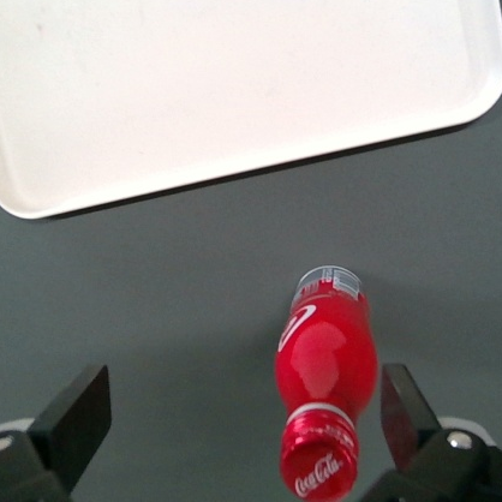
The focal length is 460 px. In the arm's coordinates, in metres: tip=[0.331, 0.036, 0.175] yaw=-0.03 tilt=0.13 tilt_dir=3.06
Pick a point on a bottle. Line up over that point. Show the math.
Bottle: pixel (324, 372)
Going straight down, the gripper lands at: (292, 256)
Offset right in the image: about 0.027 m
Offset up in the image: about -0.022 m
Image right, in the arm's axes = (cos(yaw), sin(yaw)) = (cos(-0.03), sin(-0.03)) = (1.000, -0.030)
Image up, in the arm's axes = (-sin(yaw), cos(yaw)) = (0.030, 1.000)
Move = offset right * image right + offset up * image up = 0.027 * (1.000, -0.030) + (-0.022) * (0.030, 1.000) = (0.026, -0.023) m
Target = tip + move = (0.331, 0.036) + (0.026, -0.023) = (0.357, 0.013) m
Length of the move = sqrt(0.026^2 + (-0.023)^2) = 0.035 m
Already lined up (within 0.02 m)? 0.035 >= 0.02, so no
